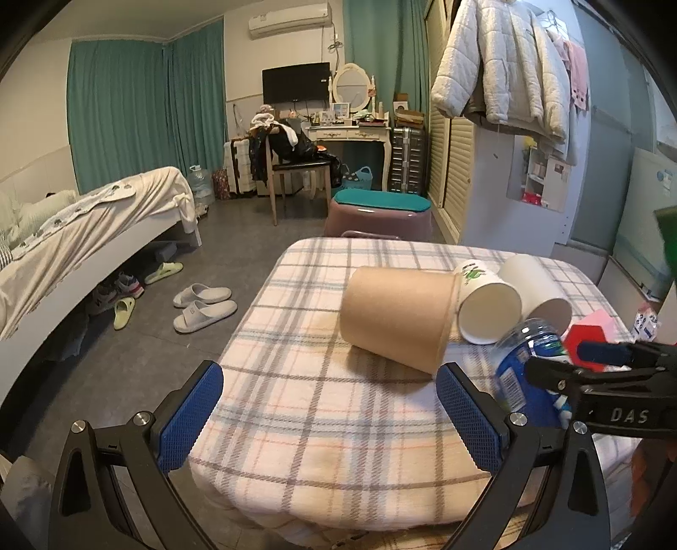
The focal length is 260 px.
[request] Can you tell if the point at x=256, y=348 is more than 50 cm away from the camera? Answer yes or no.
[reply] no
[request] Distance of the point at x=329, y=168 from the lens in centimetres? No need to be exact. Digits only.
[reply] 162
[request] Quick one: how much further out is the point at x=178, y=250 than the point at x=544, y=331 in centimetres? No need to be exact. Digits only.
[reply] 148
[request] Depth to the point at x=332, y=73, please. [centimetres] No need to be exact. Digits only.
[reply] 195
[request] How far would I have to move to get from the point at x=443, y=286 to the point at x=332, y=73 in a straight line in centimetres? No need to be exact. Digits only.
[reply] 279
